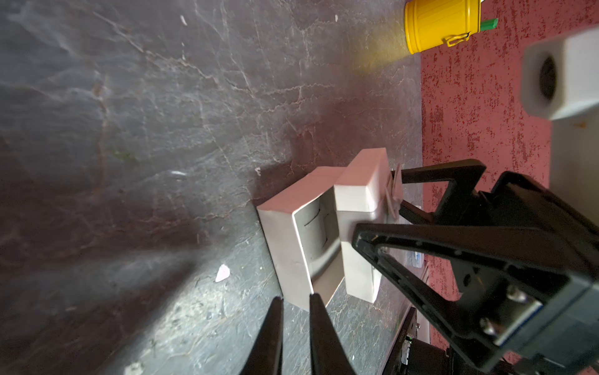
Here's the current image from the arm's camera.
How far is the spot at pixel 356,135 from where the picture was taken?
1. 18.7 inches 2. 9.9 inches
2.

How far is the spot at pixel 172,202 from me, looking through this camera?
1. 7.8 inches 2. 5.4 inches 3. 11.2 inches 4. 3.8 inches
4.

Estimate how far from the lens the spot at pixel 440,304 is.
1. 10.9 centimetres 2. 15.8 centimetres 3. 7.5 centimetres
1.

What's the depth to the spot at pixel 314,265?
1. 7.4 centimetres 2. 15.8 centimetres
2.

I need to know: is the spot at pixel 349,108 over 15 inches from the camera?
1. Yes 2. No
2.

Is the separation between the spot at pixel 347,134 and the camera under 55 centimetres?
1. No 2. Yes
2.

